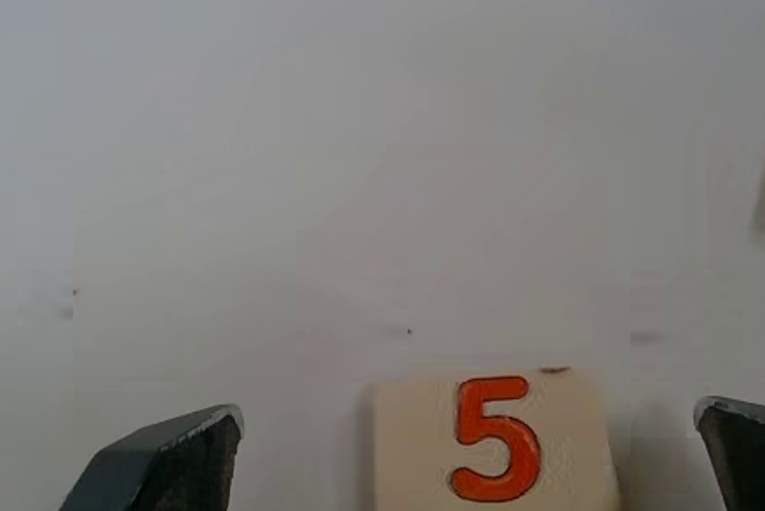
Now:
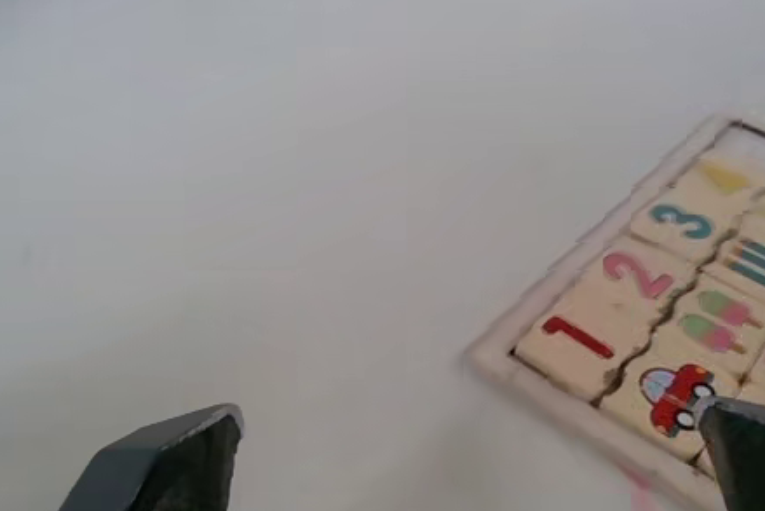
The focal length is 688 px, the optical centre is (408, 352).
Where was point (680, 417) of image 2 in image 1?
out of view
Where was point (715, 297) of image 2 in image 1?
out of view
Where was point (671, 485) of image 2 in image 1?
out of view
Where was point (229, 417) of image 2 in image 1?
on the gripper
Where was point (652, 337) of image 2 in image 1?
out of view
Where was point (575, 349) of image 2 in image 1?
out of view
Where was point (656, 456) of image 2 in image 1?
out of view
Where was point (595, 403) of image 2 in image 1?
out of view
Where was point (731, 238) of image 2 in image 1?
out of view
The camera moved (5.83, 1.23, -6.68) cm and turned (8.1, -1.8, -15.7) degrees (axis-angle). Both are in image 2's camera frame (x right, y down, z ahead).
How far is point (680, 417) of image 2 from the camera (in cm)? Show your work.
In image 1: out of view, so can't triangulate
Estimated depth ≈ 18.1 cm
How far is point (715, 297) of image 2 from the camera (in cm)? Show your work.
In image 1: out of view, so can't triangulate
Estimated depth ≈ 21.3 cm
